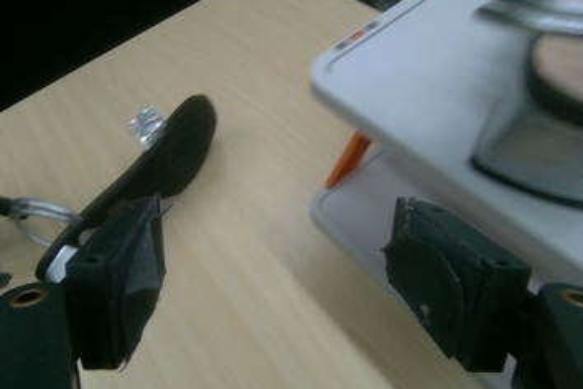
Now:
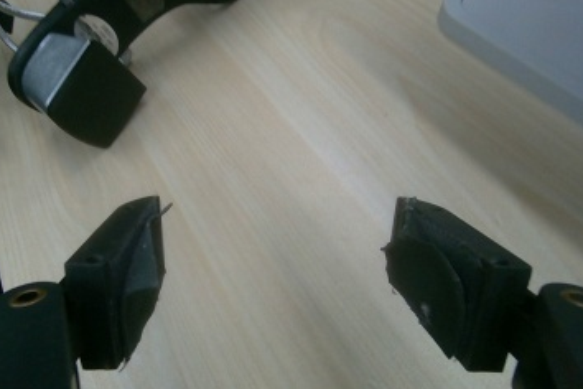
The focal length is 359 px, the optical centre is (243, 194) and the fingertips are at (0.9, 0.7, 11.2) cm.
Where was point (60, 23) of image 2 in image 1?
[71, 238]
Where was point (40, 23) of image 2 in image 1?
[58, 238]
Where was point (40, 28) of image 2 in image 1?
[58, 242]
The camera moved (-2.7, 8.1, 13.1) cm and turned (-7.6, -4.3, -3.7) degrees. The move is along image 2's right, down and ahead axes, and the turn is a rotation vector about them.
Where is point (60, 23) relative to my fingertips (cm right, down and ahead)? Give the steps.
Match in image 1: (71, 238)
Lens distortion: small
Without the rotation = (71, 238) rotated by (7.6, 4.3, 3.7) degrees = (103, 180)
Disparity in y = 180 - 23 = 157 px
Pixels from centre = 180 - 194 = -14 px
Depth = (focal length · move down - pixels from centre · move ahead) / disparity = (359 · 8.1 - (-14) · 13.1) / 157 = (2907.9 - (-183.4)) / 157 = 3091.3 / 157 = 19.7 cm
Right of the camera = (x - centre x) · depth / focal length = (60 - 243) · 19.7 / 359 = -10.0 cm
Down from the camera = (y - centre y) · depth / focal length = (23 - 194) · 19.7 / 359 = -9.4 cm
Offset = (right, down, depth) - fingertips = (-10.0, -9.4, 19.7) - (0.9, 0.7, 11.2) = (-10.9, -10.1, 8.5) cm
Between the fingers? no
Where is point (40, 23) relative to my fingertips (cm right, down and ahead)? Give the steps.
Match in image 1: (58, 238)
Lens distortion: small
Without the rotation = (58, 238) rotated by (7.6, 4.3, 3.7) degrees = (91, 179)
Disparity in y = 179 - 23 = 156 px
Pixels from centre = 179 - 194 = -15 px
Depth = (focal length · move down - pixels from centre · move ahead) / disparity = (359 · 8.1 - (-15) · 13.1) / 156 = (2907.9 - (-196.5)) / 156 = 3104.4 / 156 = 19.9 cm
Right of the camera = (x - centre x) · depth / focal length = (40 - 243) · 19.9 / 359 = -11.3 cm
Down from the camera = (y - centre y) · depth / focal length = (23 - 194) · 19.9 / 359 = -9.5 cm
Offset = (right, down, depth) - fingertips = (-11.3, -9.5, 19.9) - (0.9, 0.7, 11.2) = (-12.2, -10.2, 8.7) cm
Between the fingers? no
